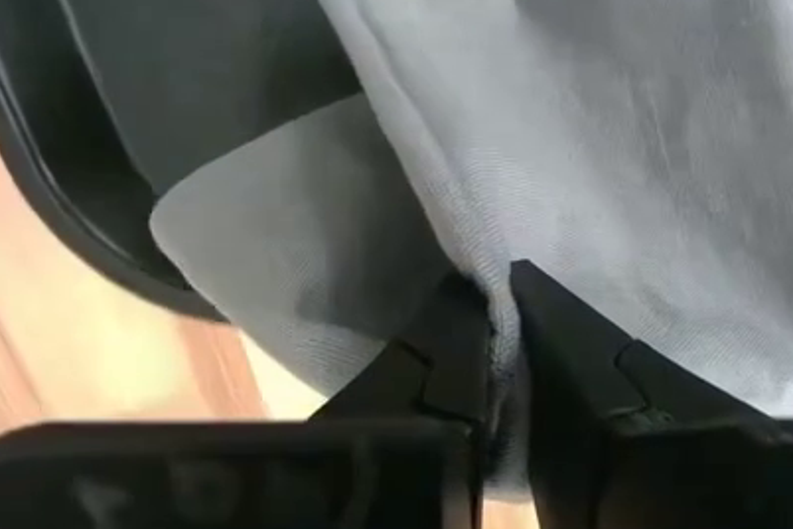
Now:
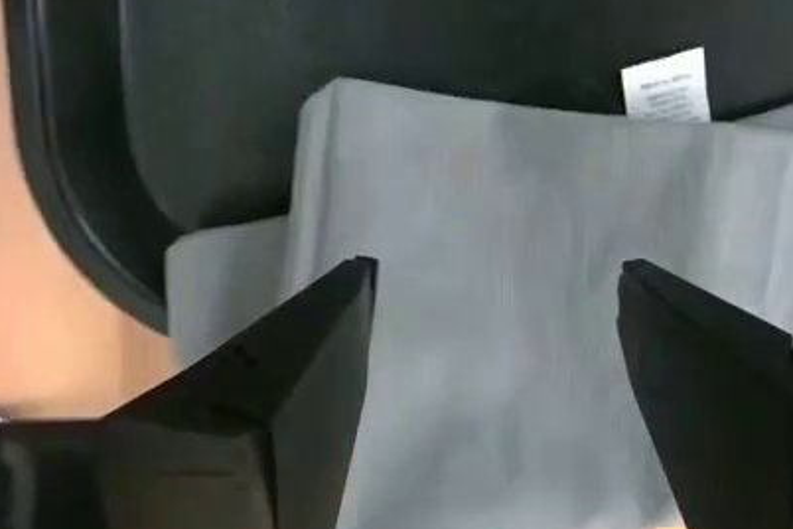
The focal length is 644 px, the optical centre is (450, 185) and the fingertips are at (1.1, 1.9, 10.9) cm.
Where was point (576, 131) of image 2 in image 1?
out of view
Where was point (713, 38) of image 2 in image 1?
out of view
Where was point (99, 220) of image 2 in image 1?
[112, 225]
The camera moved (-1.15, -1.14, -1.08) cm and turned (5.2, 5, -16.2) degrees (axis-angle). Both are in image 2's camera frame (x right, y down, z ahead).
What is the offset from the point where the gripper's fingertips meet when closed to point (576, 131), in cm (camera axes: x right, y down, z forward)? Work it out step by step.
Match in image 1: out of view, so can't triangulate
Depth ≈ 18.9 cm
Right of the camera = (x − centre x) × depth / focal length = (576 − 450) × 18.9 / 644 = 3.7 cm
Down from the camera = (y − centre y) × depth / focal length = (131 − 185) × 18.9 / 644 = -1.6 cm
From the fingertips = (right, down, depth) − fingertips = (3.7, -1.6, 18.9) − (1.1, 1.9, 10.9) = (2.6, -3.5, 8.0) cm
Would closing now pinch that exact spot? no
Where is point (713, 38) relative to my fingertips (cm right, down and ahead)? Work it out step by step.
Match in image 1: out of view, so can't triangulate
Depth ≈ 19.1 cm
Right of the camera = (x − centre x) × depth / focal length = (713 − 450) × 19.1 / 644 = 7.8 cm
Down from the camera = (y − centre y) × depth / focal length = (38 − 185) × 19.1 / 644 = -4.4 cm
From the fingertips = (right, down, depth) − fingertips = (7.8, -4.4, 19.1) − (1.1, 1.9, 10.9) = (6.7, -6.3, 8.2) cm
Would closing now pinch that exact spot? no
